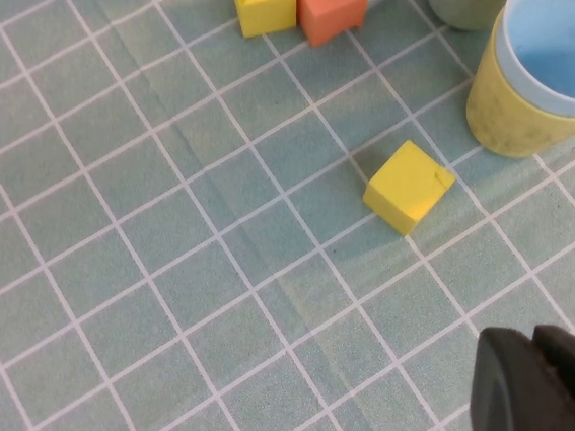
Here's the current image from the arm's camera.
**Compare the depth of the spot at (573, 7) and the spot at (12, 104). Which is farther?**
Farther: the spot at (12, 104)

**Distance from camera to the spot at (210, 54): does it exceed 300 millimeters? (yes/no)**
yes

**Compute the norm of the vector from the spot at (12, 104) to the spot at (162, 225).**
They're about 125 millimeters apart.

